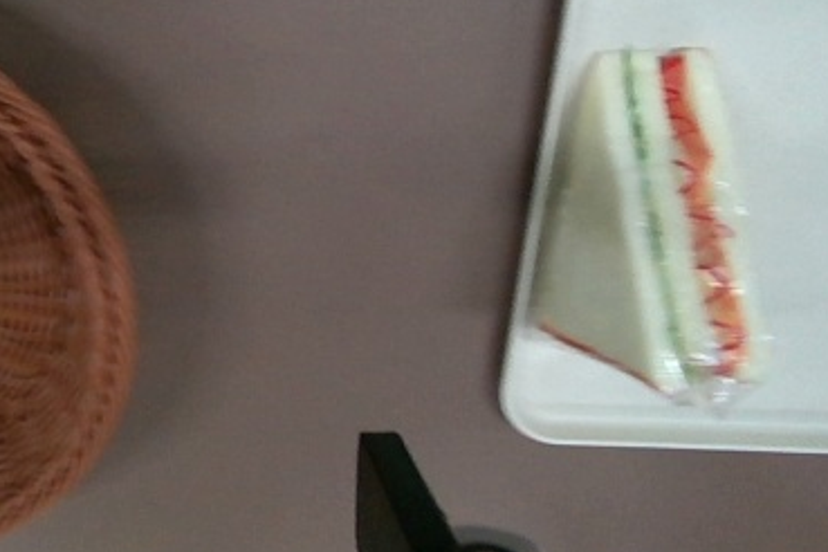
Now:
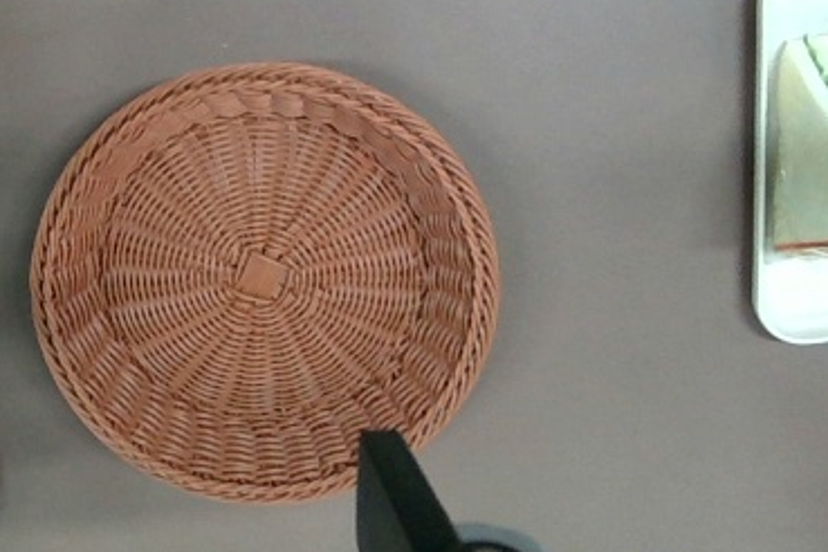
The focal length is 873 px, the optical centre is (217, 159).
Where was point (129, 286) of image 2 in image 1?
out of view
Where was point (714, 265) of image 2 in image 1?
[458, 331]
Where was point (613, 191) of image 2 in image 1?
[338, 221]
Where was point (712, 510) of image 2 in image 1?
out of view
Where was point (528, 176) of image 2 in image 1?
[223, 185]
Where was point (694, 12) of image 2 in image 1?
out of view
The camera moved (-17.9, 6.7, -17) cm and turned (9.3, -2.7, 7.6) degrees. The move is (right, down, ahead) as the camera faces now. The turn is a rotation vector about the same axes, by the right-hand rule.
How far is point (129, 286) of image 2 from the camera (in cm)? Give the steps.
In image 1: out of view, so can't triangulate
Depth by eye: about 59.3 cm
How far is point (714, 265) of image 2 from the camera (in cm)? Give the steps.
In image 1: (458, 331)
Lens distortion: small
With the camera's turn undone = (458, 331) rotated by (-9.3, 2.7, -7.6) degrees = (546, 449)
Parallax in y = 449 - 265 = 184 px
Pixels from centre = 449 - 159 = 290 px
Depth = (focal length * move down - pixels from centre * move ahead) / parallax = (873 * 6.7 - 290 * (-17)) / 184 = (5849.1 - (-4930)) / 184 = 10779.1 / 184 = 58.6 cm
